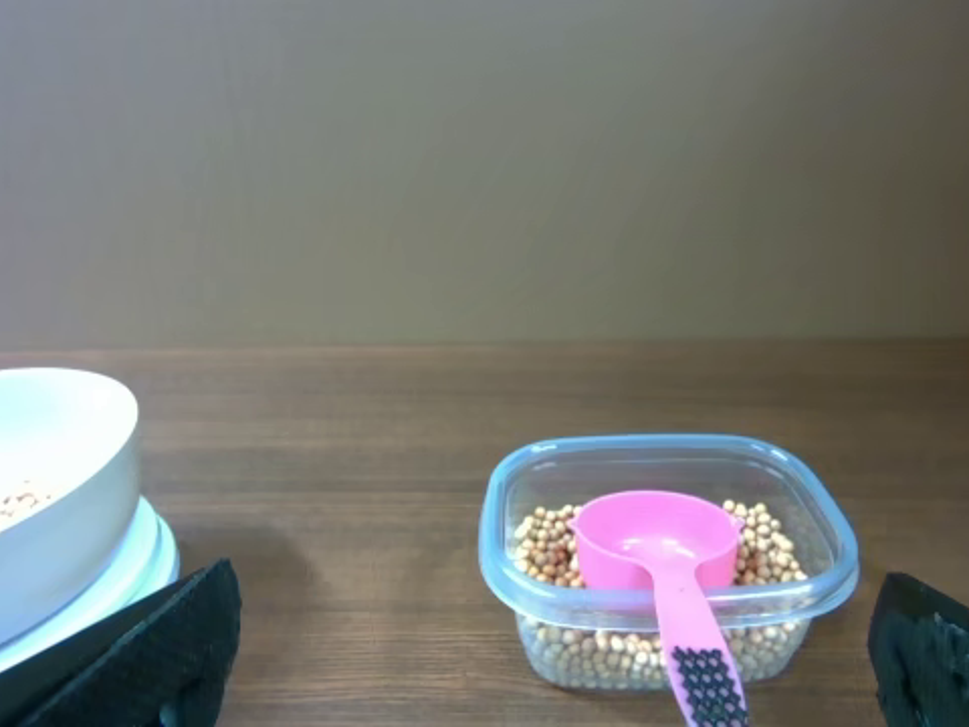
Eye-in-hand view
Lateral shift needed to align the end effector with the pink scoop? Roughly is fine. Don't use digits.
five centimetres right
The gripper tips — how far from the bowl at (x=23, y=427)? Roughly is fine. Don't use digits.
thirty-eight centimetres
camera to the pink scoop distance pls
Roughly is fine. Don't use digits.
thirty-two centimetres
